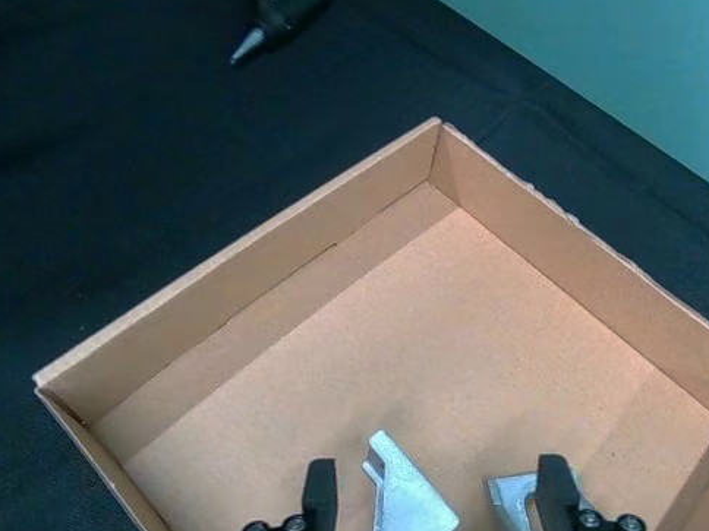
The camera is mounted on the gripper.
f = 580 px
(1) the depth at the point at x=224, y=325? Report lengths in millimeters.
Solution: Maybe 251 mm.
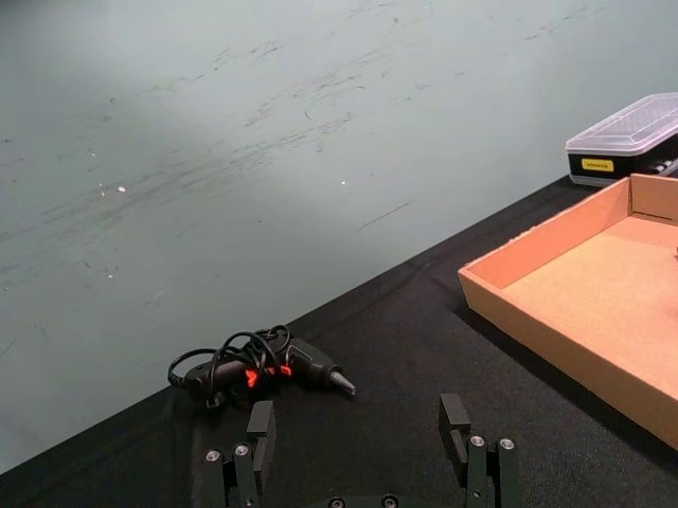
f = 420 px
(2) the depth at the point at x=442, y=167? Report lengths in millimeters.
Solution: Maybe 769 mm.
